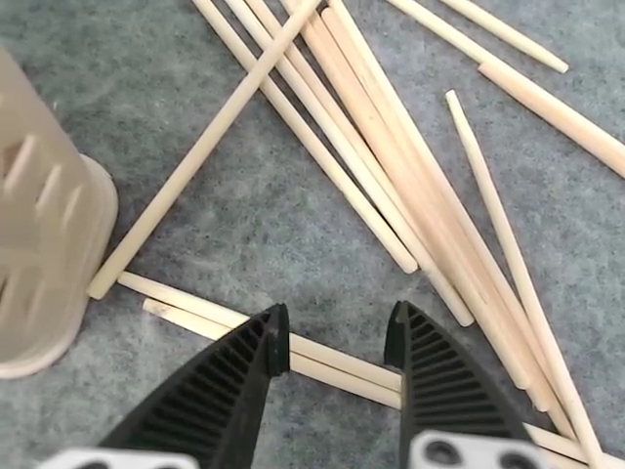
What's the camera depth reading for the spot at pixel (220, 119), in inches?
Maybe 6.4 inches.
Determine whether the spot at pixel (274, 383) is positioned at a distance of less than 3 inches from the camera.
No
What's the camera's distance to the wooden chopsticks seen at (381, 166), in inches?
Maybe 6.7 inches.
The spot at pixel (422, 264): more than 3 inches from the lens or not?
Yes
Identify whichever of the spot at pixel (361, 173) and the spot at pixel (520, 430) lies farther from the camera.
The spot at pixel (361, 173) is further.
How far is the spot at pixel (422, 264) away from the wooden chopsticks seen at (381, 166), in inches?
About 1.6 inches.
What's the camera depth reading for the spot at pixel (62, 107), in inches?
Roughly 6.2 inches from the viewpoint.
Quick one: depth of the spot at pixel (263, 40), in inches?
That's 6.8 inches.
